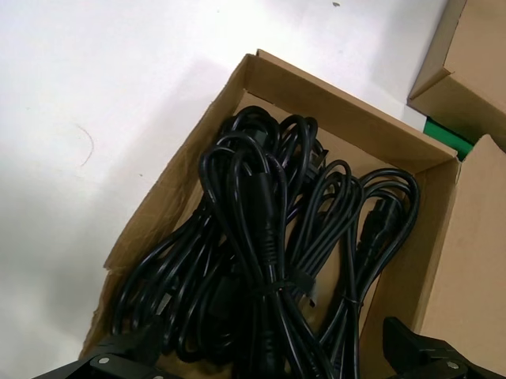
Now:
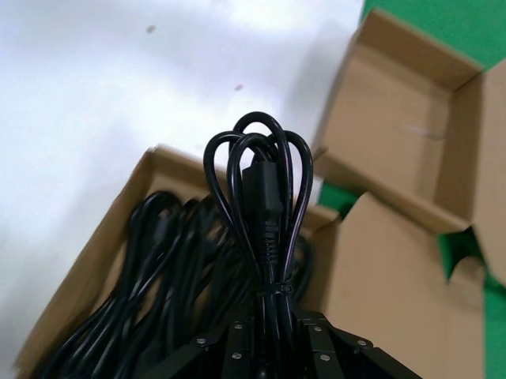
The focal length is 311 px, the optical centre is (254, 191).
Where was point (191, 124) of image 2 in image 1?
[285, 39]
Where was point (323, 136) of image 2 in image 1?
[445, 58]
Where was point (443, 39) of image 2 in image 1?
out of view
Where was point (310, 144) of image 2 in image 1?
[416, 76]
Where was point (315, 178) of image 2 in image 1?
[420, 115]
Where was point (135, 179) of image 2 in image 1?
[231, 87]
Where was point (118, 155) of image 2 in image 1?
[206, 66]
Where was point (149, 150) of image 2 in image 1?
[249, 54]
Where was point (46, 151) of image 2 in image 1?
[129, 54]
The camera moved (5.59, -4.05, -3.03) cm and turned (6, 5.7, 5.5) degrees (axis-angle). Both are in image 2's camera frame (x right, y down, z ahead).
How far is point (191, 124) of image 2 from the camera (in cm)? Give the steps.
Match in image 1: (285, 39)
Lens distortion: small
Without the rotation = (285, 39) rotated by (-6, -5.7, -5.5) degrees = (241, 77)
Parallax in x = 241 − 191 = 50 px
Pixels from centre = 241 − 254 = -13 px
Depth = (focal length × move right − pixels from centre × move ahead) / parallax = (311 × 5.59 − (-13) × (-3.03)) / 50 = (1738.49 − 39.39) / 50 = 1699.1 / 50 = 34.0 cm
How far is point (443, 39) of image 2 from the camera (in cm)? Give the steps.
Match in image 1: out of view, so can't triangulate
Depth ≈ 50.0 cm
